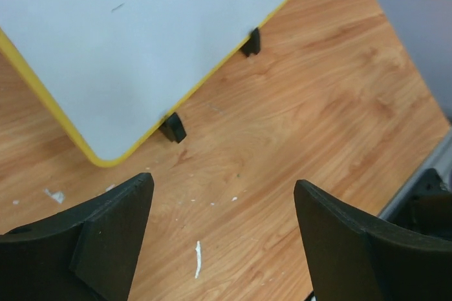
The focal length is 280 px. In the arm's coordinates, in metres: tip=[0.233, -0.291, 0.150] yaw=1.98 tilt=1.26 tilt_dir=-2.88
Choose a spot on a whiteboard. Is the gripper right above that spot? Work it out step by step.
Whiteboard: at (119, 50)
Where the gripper would land: (163, 212)
Offset right in the picture ~ -0.063 m
Offset up in the picture ~ 0.092 m
Picture right, in the arm's axes = (cos(yaw), sin(yaw)) = (cos(1.98), sin(1.98)) = (-0.398, 0.917)
Picture up, in the arm's axes = (-sin(yaw), cos(yaw)) = (-0.917, -0.398)
Move = offset right * picture right + offset up * picture up = -0.063 * (-0.398, 0.917) + 0.092 * (-0.917, -0.398) = (-0.059, -0.094) m
New position = tip + move = (0.233, -0.291) + (-0.059, -0.094) = (0.174, -0.385) m
Length of the move = sqrt((-0.059)**2 + (-0.094)**2) = 0.111 m
Lined up (within 0.02 m)? 0.111 >= 0.02, so no
